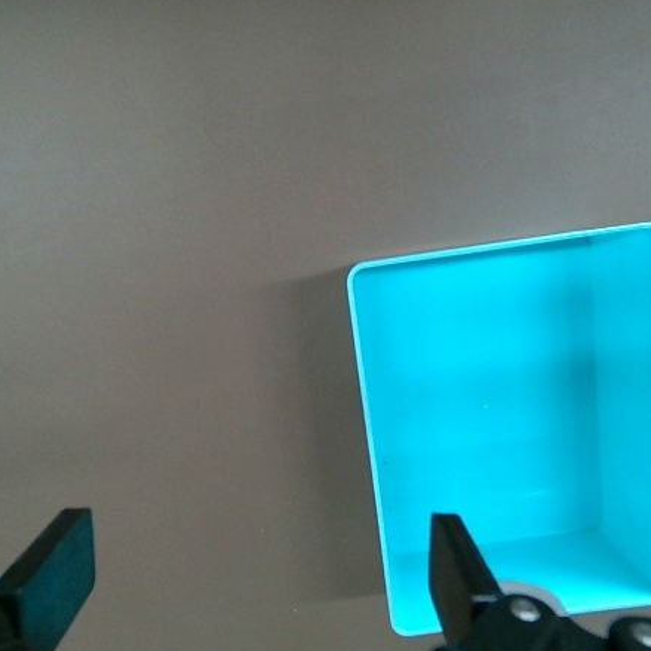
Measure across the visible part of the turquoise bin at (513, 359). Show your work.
Real size ≈ 31.6 cm
Edge pixels: (505, 242), (549, 591)
Size in pixels = √((549 - 505)² + (591 - 242)²) = 352 px
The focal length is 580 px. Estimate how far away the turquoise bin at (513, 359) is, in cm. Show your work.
Distance from the camera = focal length × real size / size in pixels = 580 × 31.6 / 352 = 52.1 cm
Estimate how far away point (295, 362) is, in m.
0.54
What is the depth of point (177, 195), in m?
0.52
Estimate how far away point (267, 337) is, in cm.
53.9
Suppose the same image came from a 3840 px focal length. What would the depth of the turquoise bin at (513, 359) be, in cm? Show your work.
Distance from the camera = focal length × real size / size in pixels = 3840 × 31.6 / 352 = 344.7 cm
